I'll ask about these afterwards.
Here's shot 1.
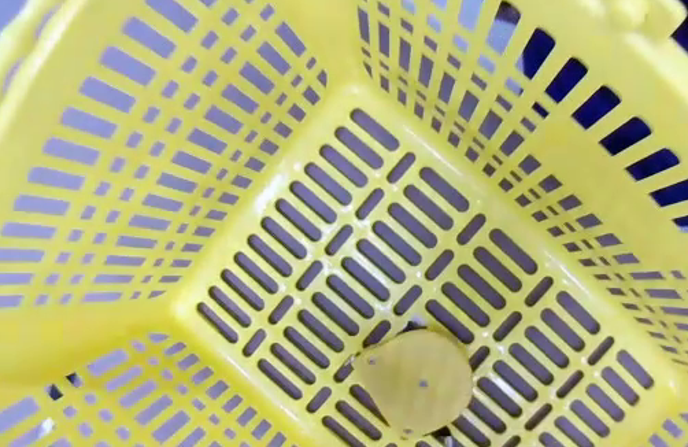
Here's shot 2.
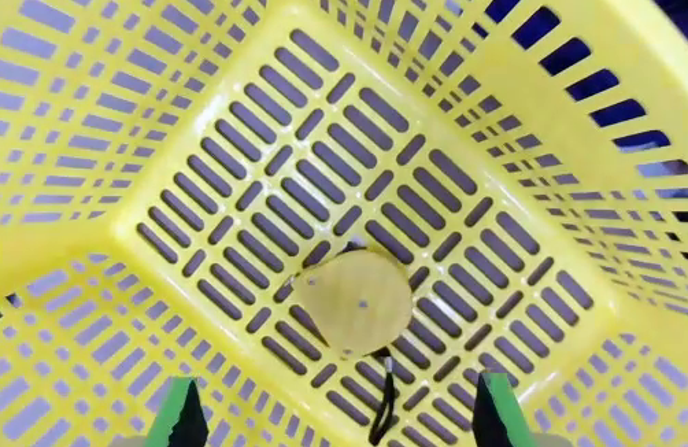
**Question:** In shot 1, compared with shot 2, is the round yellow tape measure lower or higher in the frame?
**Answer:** Lower.

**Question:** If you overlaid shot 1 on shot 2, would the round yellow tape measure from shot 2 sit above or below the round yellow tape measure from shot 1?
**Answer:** Above.

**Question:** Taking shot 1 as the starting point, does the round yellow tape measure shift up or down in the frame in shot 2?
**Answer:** Up.

